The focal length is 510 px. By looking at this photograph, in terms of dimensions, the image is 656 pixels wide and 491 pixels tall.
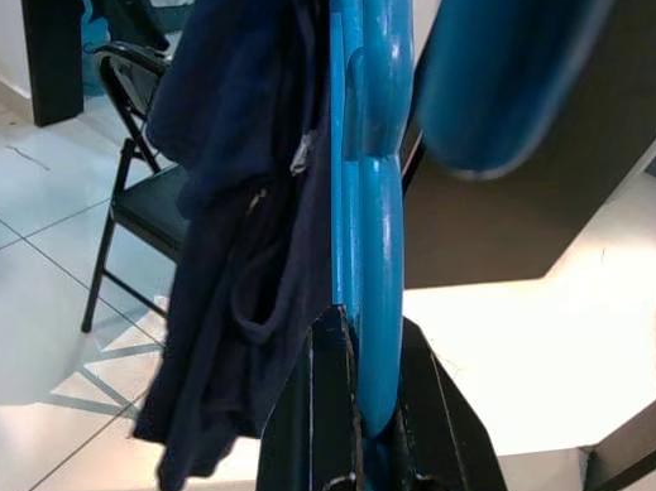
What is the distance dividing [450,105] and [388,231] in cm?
2.3

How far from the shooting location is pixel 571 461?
111.2 centimetres

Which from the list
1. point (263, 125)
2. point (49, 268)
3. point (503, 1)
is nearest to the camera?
point (503, 1)

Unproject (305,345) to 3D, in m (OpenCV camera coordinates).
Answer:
(-0.004, 0.016, 0.083)

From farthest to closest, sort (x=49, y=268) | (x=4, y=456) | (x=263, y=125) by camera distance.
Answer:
(x=49, y=268)
(x=4, y=456)
(x=263, y=125)

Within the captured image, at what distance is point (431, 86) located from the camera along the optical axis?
0.08 meters

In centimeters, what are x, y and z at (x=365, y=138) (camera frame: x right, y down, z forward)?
(0.5, -1.5, 7.3)

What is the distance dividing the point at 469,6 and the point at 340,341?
0.172 feet

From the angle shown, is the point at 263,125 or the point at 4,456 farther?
the point at 4,456

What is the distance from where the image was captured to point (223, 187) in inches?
13.24

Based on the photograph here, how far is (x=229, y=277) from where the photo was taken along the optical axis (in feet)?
1.20

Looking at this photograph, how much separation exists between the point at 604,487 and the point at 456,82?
1187 millimetres

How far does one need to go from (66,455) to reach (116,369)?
19.6 cm

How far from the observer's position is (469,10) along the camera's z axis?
2.74 inches

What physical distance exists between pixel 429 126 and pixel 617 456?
1.19 meters

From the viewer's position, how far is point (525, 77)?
7.1 centimetres

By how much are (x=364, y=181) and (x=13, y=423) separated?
3.578 ft

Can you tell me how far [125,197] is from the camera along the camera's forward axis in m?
0.92

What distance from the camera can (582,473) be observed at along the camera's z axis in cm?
109.3

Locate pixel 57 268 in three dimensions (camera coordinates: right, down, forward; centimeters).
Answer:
(-66.1, 5.4, 122.1)

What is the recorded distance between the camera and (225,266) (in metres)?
0.36

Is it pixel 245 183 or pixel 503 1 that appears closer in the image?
pixel 503 1

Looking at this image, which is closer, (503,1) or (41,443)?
(503,1)
